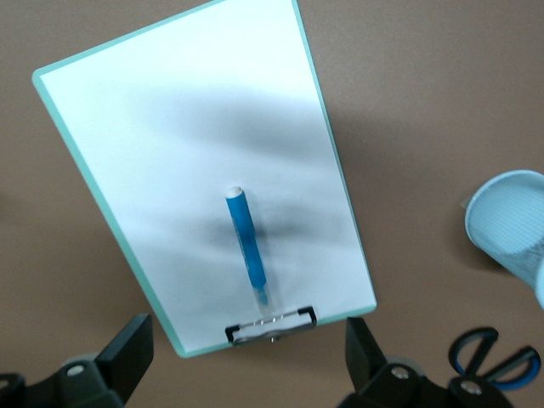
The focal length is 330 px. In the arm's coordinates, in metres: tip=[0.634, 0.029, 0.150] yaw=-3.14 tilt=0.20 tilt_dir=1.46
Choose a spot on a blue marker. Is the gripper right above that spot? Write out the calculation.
Blue marker: pixel (246, 248)
Where the gripper would land: (264, 220)
Gap right in the picture ~ -0.017 m
Gap up in the picture ~ -0.023 m
Picture right, in the arm's axes = (cos(yaw), sin(yaw)) = (cos(-3.14), sin(-3.14)) = (-1.000, -0.002)
Picture up, in the arm's axes = (-sin(yaw), cos(yaw)) = (0.002, -1.000)
Move = gap right * picture right + gap up * picture up = -0.017 * (-1.000, -0.002) + (-0.023) * (0.002, -1.000) = (0.017, 0.023) m
Goal = tip + move = (0.634, 0.029) + (0.017, 0.023) = (0.651, 0.052) m
Length of the move = sqrt(0.017**2 + 0.023**2) = 0.029 m
Lined up (within 0.02 m)? 0.029 >= 0.02, so no
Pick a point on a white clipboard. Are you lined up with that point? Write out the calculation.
White clipboard: pixel (169, 127)
Where the gripper would land: (264, 220)
Gap right in the picture ~ -0.079 m
Gap up in the picture ~ 0.086 m
Picture right, in the arm's axes = (cos(yaw), sin(yaw)) = (cos(-3.14), sin(-3.14)) = (-1.000, -0.002)
Picture up, in the arm's axes = (-sin(yaw), cos(yaw)) = (0.002, -1.000)
Move = gap right * picture right + gap up * picture up = -0.079 * (-1.000, -0.002) + 0.086 * (0.002, -1.000) = (0.079, -0.086) m
Goal = tip + move = (0.634, 0.029) + (0.079, -0.086) = (0.713, -0.057) m
Length of the move = sqrt(0.079**2 + (-0.086)**2) = 0.117 m
Lined up (within 0.02 m)? 0.117 >= 0.02, so no
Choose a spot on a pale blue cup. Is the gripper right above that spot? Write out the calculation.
Pale blue cup: pixel (510, 221)
Where the gripper would land: (264, 220)
Gap right in the picture ~ 0.207 m
Gap up in the picture ~ 0.009 m
Picture right, in the arm's axes = (cos(yaw), sin(yaw)) = (cos(-3.14), sin(-3.14)) = (-1.000, -0.002)
Picture up, in the arm's axes = (-sin(yaw), cos(yaw)) = (0.002, -1.000)
Move = gap right * picture right + gap up * picture up = 0.207 * (-1.000, -0.002) + 0.009 * (0.002, -1.000) = (-0.207, -0.009) m
Goal = tip + move = (0.634, 0.029) + (-0.207, -0.009) = (0.427, 0.020) m
Length of the move = sqrt((-0.207)**2 + (-0.009)**2) = 0.207 m
Lined up (within 0.02 m)? 0.207 >= 0.02, so no
